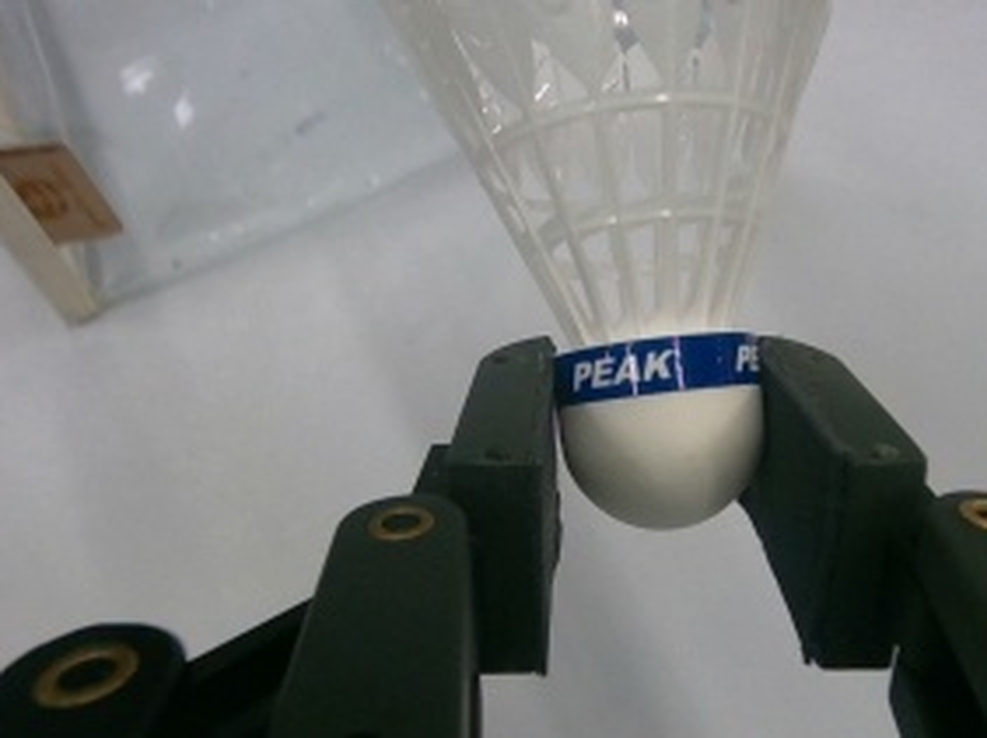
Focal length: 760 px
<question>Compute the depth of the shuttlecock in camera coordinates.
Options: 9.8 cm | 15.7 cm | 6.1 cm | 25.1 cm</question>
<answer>9.8 cm</answer>
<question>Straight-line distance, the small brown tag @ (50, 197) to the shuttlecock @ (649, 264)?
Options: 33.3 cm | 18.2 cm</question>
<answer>18.2 cm</answer>
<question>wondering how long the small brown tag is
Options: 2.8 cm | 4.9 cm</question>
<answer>2.8 cm</answer>
